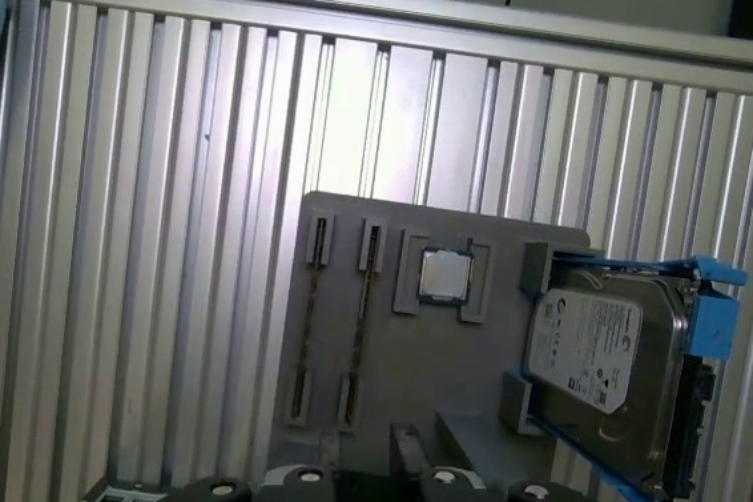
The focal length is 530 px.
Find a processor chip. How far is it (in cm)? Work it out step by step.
Pixel: (446, 276)
Edges: (441, 301), (448, 251)
Size in pixels = √((448 − 441)² + (301 − 251)²) = 50 px
Actual size ≈ 3.4 cm
Depth = focal length × actual size ÷ size in pixels = 530 × 3.4 ÷ 50 = 36.0 cm
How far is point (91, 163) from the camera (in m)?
0.373
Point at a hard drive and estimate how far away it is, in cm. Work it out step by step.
Pixel: (600, 357)
Edges: (609, 470), (630, 272)
Size in pixels = √((630 − 609)² + (470 − 272)²) = 199 px
Actual size ≈ 9.9 cm
Depth = focal length × actual size ÷ size in pixels = 530 × 9.9 ÷ 199 = 26.4 cm
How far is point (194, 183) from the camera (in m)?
0.374
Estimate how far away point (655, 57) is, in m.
0.370
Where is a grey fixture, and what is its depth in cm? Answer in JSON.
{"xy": [341, 216], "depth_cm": 36.4}
